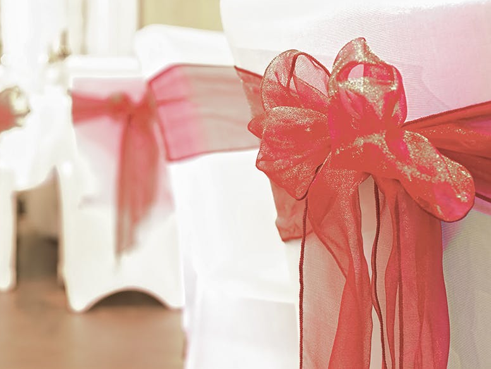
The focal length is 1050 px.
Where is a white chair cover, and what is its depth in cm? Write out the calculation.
Pixel: (100, 221)
Edge pixels: (104, 67), (125, 289)
Apparent size = √((125 - 104)² + (289 - 67)²) = 223 px
Real size ≈ 71.2 cm
Depth = focal length × real size / apparent size = 1050 × 71.2 / 223 = 335.2 cm
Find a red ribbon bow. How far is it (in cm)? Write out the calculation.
Pixel: (129, 156)
Edge pixels: (116, 93), (133, 245)
Apparent size = √((133 - 116)² + (245 - 93)²) = 153 px
Real size ≈ 47.2 cm
Depth = focal length × real size / apparent size = 1050 × 47.2 / 153 = 323.9 cm
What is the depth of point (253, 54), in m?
1.59
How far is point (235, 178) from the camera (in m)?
1.97
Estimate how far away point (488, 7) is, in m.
1.39
